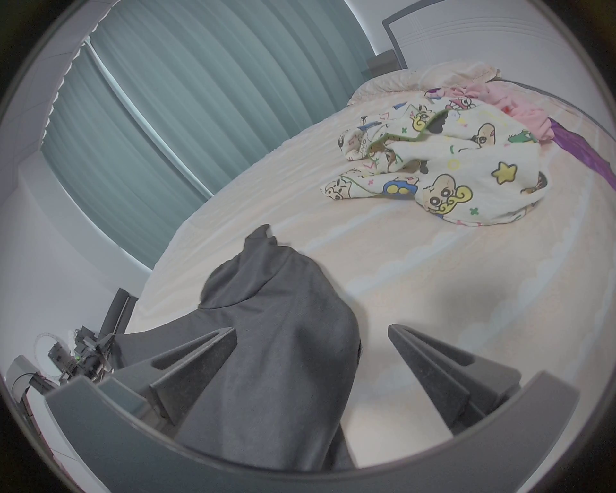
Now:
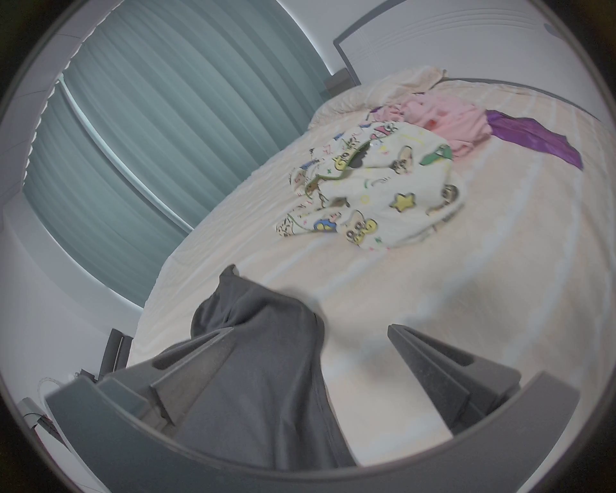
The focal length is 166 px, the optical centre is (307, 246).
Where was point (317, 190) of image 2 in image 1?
[382, 151]
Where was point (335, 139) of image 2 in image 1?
[395, 107]
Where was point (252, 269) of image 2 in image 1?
[292, 233]
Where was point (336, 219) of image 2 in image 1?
[415, 182]
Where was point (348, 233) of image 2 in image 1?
[432, 200]
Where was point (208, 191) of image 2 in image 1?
[232, 158]
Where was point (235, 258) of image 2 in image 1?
[267, 221]
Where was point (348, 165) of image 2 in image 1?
[427, 127]
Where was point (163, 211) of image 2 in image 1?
[184, 175]
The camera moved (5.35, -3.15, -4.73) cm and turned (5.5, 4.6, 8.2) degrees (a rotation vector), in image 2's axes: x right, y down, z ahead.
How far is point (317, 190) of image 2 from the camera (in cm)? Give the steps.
Match in image 1: (382, 151)
Lens distortion: too large to triangulate
Depth by eye ~ 26.7 cm
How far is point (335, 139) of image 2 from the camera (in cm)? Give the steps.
Match in image 1: (395, 107)
Lens distortion: too large to triangulate
Depth by eye ~ 34.0 cm
